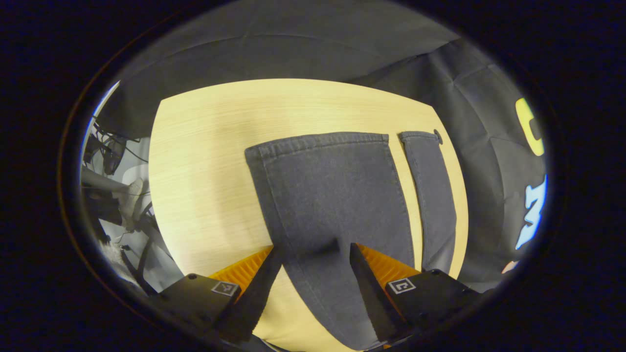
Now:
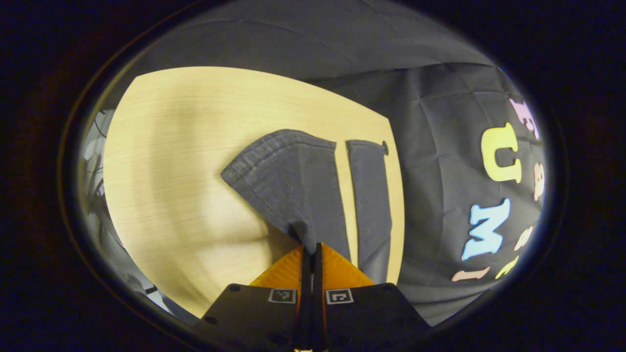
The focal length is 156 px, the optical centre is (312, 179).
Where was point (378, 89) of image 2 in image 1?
[412, 78]
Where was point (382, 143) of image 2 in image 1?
[434, 131]
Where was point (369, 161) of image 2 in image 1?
[426, 152]
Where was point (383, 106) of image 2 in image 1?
[423, 94]
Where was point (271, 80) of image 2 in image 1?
[308, 84]
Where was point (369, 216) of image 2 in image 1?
[437, 213]
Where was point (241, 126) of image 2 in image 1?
[292, 132]
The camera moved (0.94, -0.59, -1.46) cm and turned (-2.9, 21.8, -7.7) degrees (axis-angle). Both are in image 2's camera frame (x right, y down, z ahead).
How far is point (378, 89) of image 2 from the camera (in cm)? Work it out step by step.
Match in image 1: (412, 78)
Lens distortion: too large to triangulate
Depth by eye ≈ 78.9 cm
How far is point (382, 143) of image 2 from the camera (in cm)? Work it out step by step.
Match in image 1: (434, 131)
Lens distortion: too large to triangulate
Depth by eye ≈ 50.4 cm
